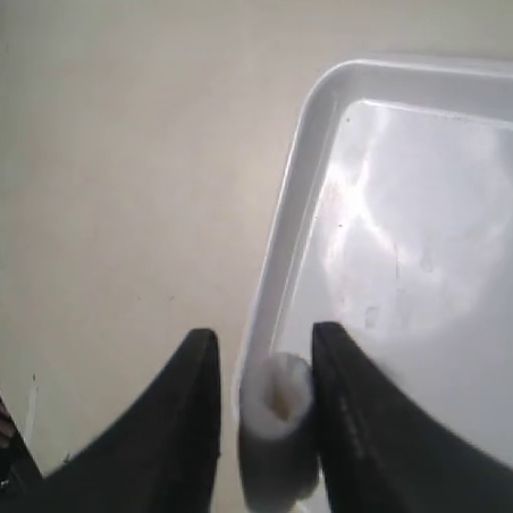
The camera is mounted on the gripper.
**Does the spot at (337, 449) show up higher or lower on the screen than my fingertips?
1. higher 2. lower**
2

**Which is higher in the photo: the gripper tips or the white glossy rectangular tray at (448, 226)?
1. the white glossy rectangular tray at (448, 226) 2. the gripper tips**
1

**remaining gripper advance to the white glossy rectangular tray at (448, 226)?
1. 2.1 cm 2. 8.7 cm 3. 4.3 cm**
2

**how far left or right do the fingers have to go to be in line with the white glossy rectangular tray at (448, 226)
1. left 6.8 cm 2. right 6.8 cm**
2

